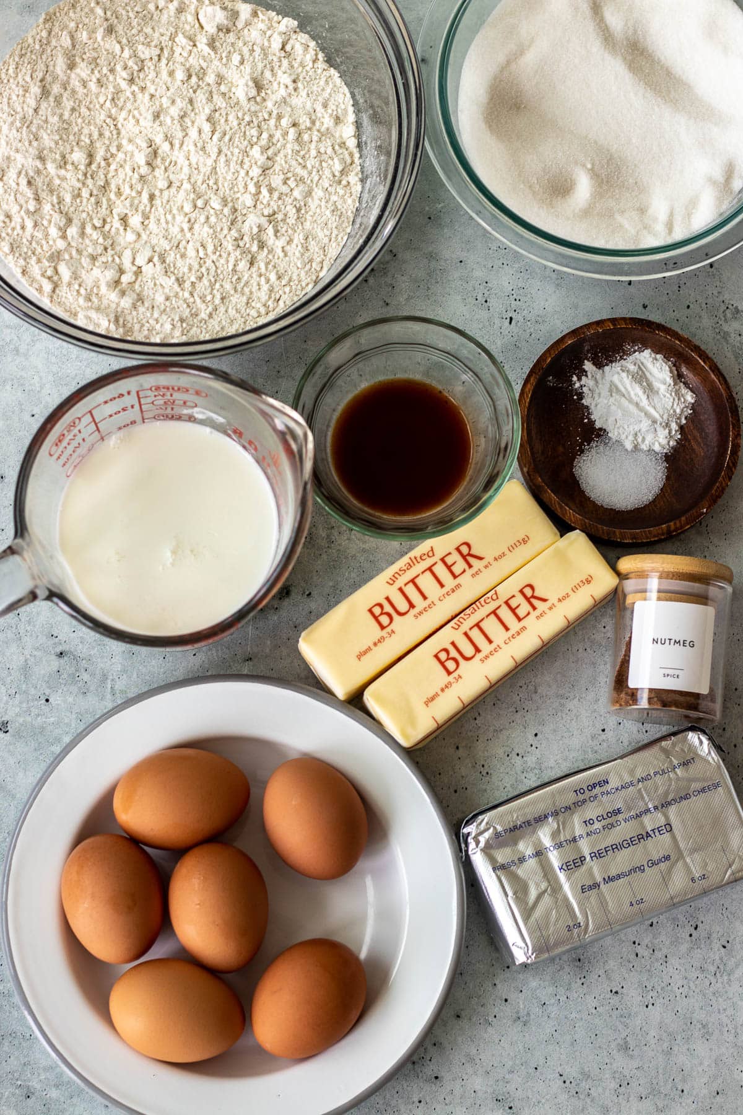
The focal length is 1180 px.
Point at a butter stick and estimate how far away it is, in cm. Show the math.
Position in the image: (425, 592)
Edge pixels: (316, 670), (540, 510)
Size in the image = √((540 − 316)² + (670 − 510)²) = 275 px
Physical size ≈ 12.0 cm
Distance from the camera = focal length × physical size / size in the image = 1180 × 12.0 / 275 = 51.5 cm
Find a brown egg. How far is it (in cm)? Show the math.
Position in the image: (179, 797)
Edge pixels: (114, 809), (249, 784)
Size in the image = √((249 − 114)² + (809 − 784)²) = 137 px
Physical size ≈ 5.6 cm
Distance from the camera = focal length × physical size / size in the image = 1180 × 5.6 / 137 = 48.2 cm
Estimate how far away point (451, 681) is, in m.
0.507
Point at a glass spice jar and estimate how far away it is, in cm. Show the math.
Position in the image: (670, 639)
Edge pixels: (663, 721), (674, 557)
Size in the image = √((674 − 663)² + (721 − 557)²) = 164 px
Physical size ≈ 7.1 cm
Distance from the camera = focal length × physical size / size in the image = 1180 × 7.1 / 164 = 51.1 cm
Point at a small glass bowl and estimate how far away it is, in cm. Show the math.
Position in the image: (426, 365)
Edge pixels: (329, 345), (503, 485)
Size in the image = √((503 − 329)² + (485 − 345)²) = 223 px
Physical size ≈ 9.8 cm
Distance from the camera = focal length × physical size / size in the image = 1180 × 9.8 / 223 = 51.9 cm
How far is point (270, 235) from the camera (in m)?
0.501
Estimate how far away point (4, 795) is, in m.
0.524
